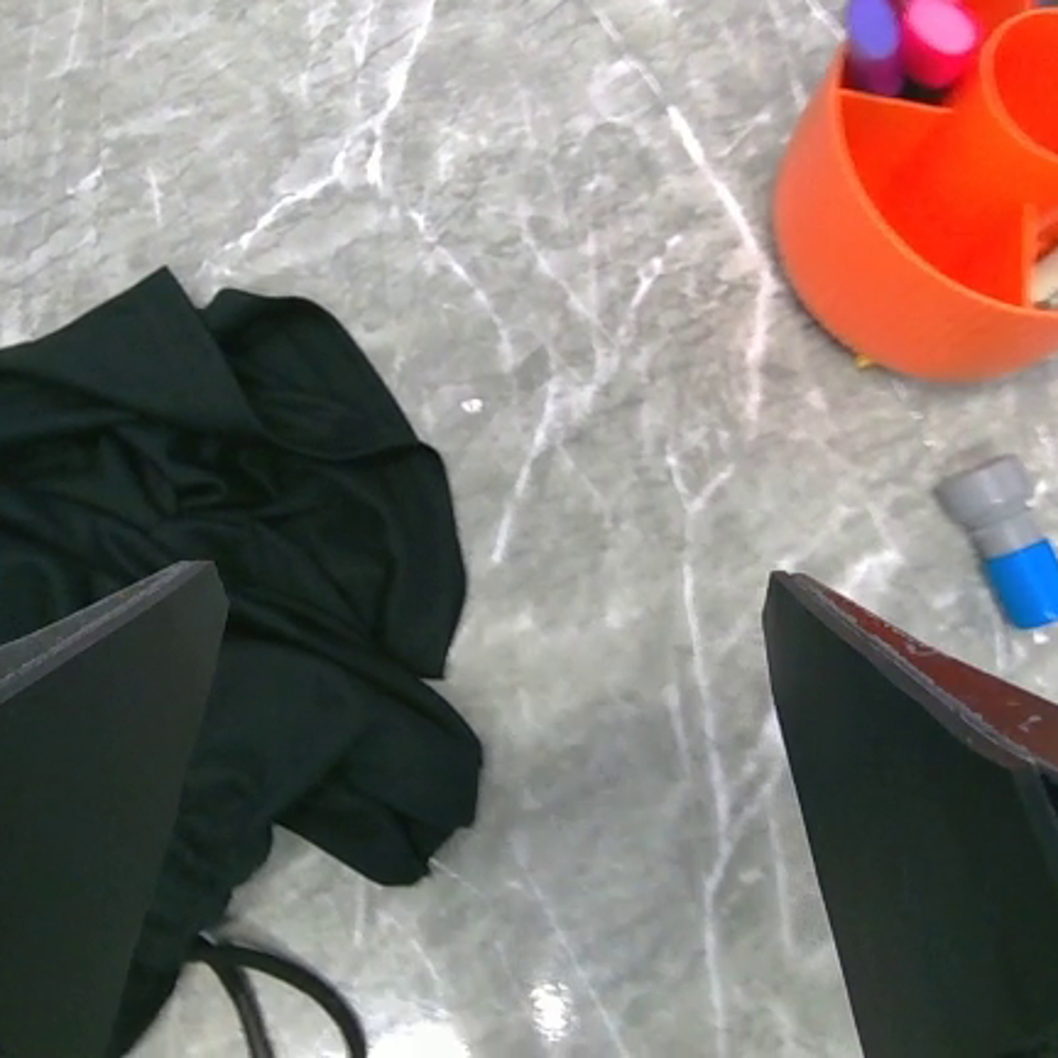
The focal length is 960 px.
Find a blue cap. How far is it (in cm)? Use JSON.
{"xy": [1029, 581], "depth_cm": 37.8}
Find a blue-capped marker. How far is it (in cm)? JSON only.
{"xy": [985, 495], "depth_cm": 38.3}
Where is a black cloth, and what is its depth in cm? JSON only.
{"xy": [131, 444], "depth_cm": 35.6}
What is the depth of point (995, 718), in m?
0.088
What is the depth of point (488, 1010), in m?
0.348
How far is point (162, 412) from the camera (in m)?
0.350
